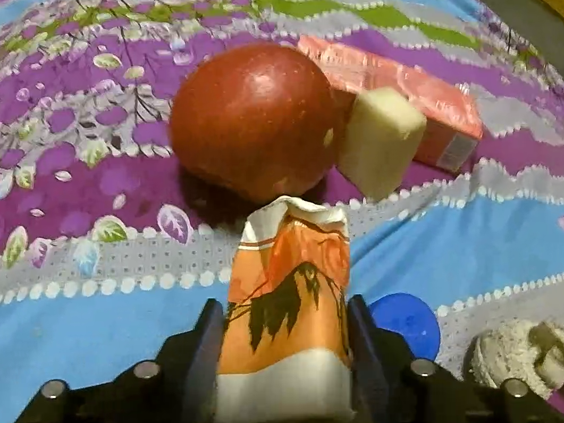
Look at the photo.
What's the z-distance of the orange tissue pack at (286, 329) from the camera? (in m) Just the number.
0.093
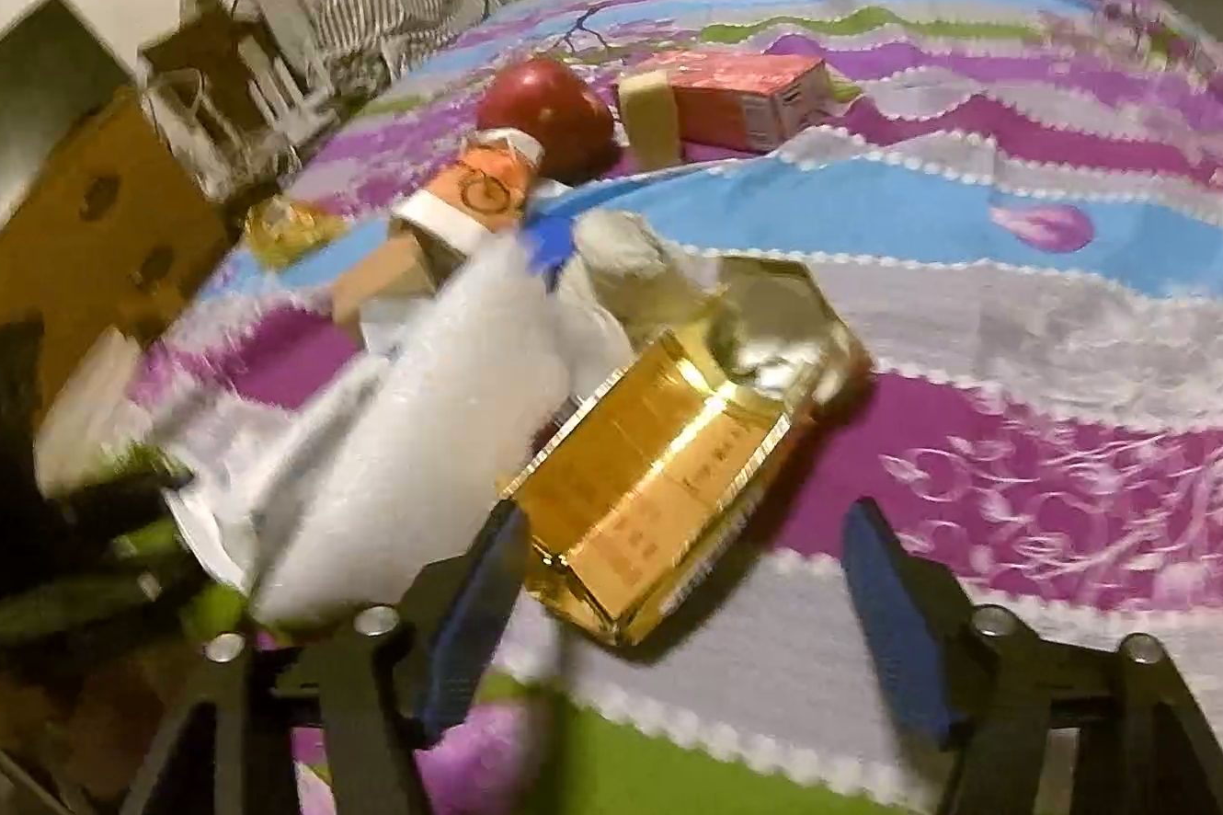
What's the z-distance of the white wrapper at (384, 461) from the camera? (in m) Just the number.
0.118
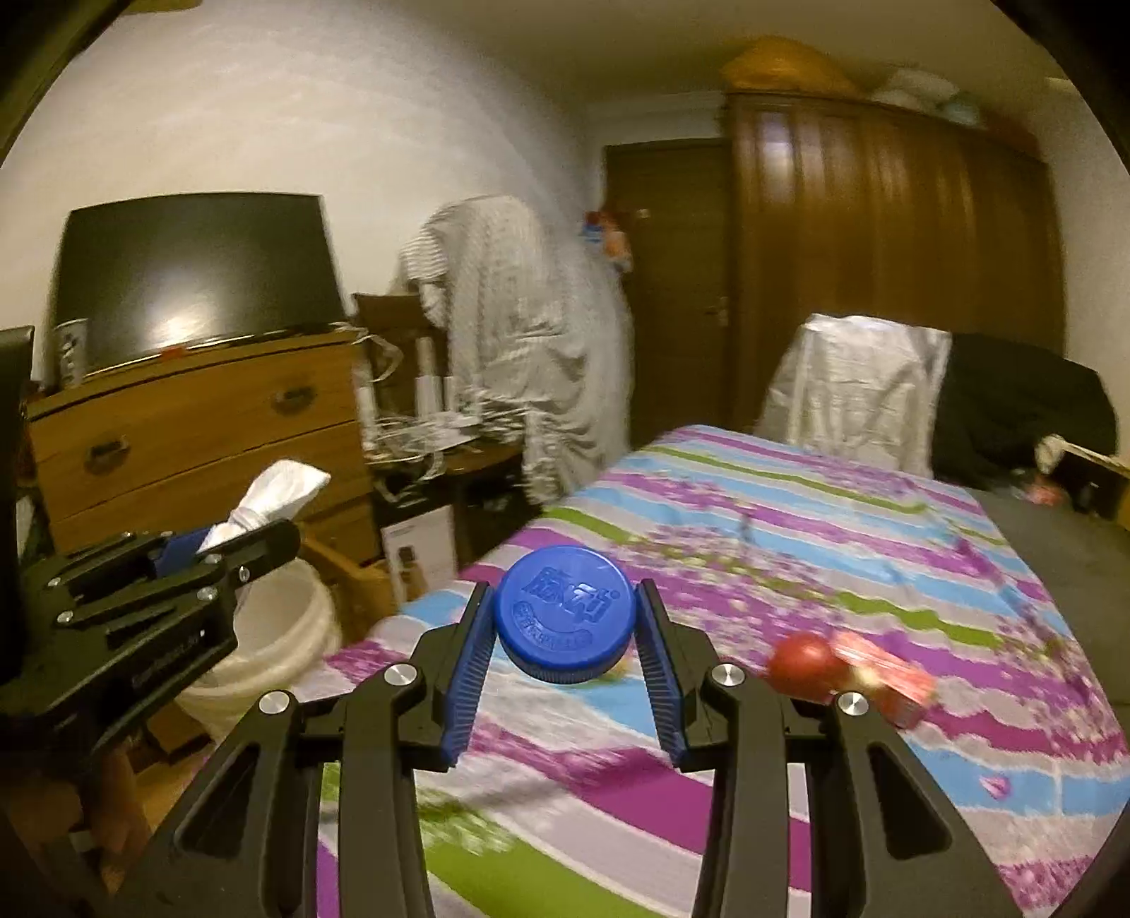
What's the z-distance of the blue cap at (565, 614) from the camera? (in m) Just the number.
0.106
